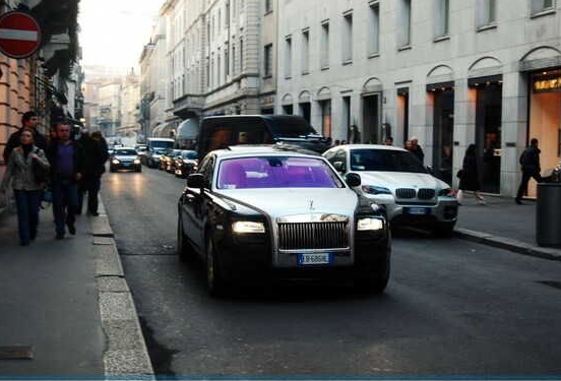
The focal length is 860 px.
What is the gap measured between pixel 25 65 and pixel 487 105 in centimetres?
1362

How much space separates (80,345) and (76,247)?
19.2 feet

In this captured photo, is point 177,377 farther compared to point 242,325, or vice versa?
point 242,325

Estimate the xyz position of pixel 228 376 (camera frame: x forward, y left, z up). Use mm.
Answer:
(5927, 359, -1277)

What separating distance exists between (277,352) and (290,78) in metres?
40.4

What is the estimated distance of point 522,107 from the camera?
2433 cm

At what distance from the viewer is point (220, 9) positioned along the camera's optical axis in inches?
2597

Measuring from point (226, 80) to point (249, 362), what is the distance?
57.9 metres

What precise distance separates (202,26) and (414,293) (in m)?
67.7

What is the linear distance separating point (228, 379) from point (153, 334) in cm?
165

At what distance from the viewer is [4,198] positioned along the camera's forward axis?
55.5ft

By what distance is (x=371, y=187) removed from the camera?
15872mm

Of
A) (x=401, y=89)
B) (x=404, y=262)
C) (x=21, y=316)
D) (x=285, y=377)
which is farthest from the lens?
(x=401, y=89)

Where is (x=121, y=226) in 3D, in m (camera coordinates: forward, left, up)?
(16.74, 3.08, -0.69)

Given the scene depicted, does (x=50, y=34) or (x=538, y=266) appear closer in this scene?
(x=538, y=266)

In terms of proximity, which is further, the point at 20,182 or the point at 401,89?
the point at 401,89

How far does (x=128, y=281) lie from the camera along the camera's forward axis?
10.1 meters

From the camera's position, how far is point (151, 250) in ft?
42.7

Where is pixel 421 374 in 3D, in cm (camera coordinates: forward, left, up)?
(599, -98, -128)

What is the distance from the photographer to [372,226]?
29.3 feet

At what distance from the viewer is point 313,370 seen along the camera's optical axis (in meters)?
6.09

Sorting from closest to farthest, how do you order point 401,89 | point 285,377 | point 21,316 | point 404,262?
point 285,377, point 21,316, point 404,262, point 401,89

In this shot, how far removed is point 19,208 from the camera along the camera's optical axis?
40.6 ft
